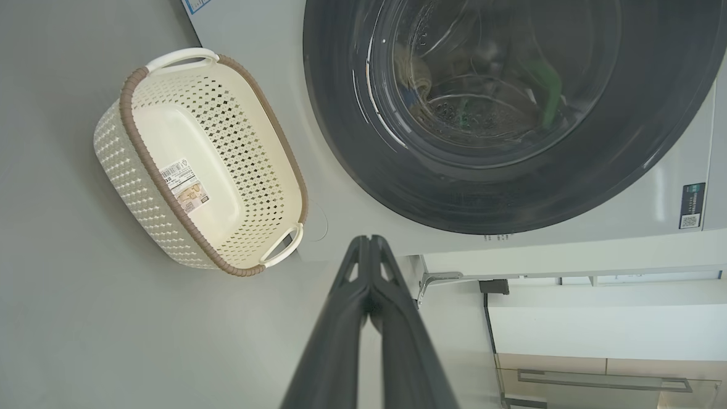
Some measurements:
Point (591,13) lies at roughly 0.338 m from the camera.
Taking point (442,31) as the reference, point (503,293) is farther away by 3.140 m.
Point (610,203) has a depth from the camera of 0.405 m.
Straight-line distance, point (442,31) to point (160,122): 0.450 m.
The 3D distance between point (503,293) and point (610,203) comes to 3.590 m.
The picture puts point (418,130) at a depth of 0.480 m.
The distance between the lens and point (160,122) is 0.467 m.
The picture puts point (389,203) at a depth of 0.483 m.
